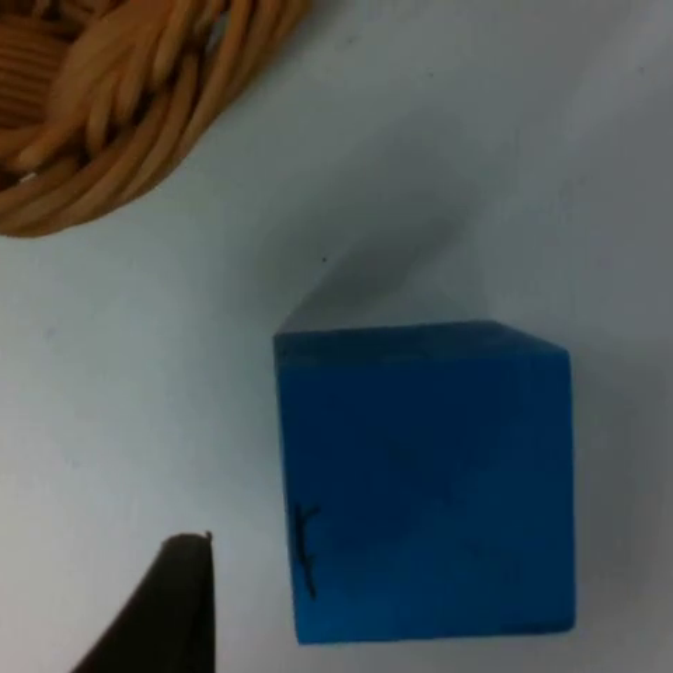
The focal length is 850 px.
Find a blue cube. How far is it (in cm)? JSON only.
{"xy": [426, 435], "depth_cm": 14.6}
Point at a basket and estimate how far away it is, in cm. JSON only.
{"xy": [11, 118], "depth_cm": 13.1}
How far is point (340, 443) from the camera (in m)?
0.147
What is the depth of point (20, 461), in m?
0.197
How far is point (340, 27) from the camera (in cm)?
18.4
